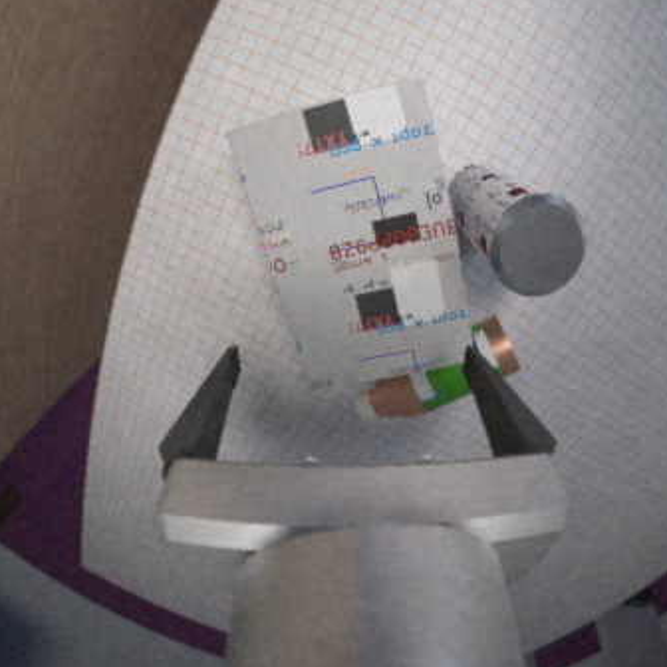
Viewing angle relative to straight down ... 30 degrees
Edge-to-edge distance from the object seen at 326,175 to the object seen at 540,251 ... 6 mm
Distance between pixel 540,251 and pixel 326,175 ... 128 mm
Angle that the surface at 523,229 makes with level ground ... 0 degrees
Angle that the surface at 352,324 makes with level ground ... 0 degrees
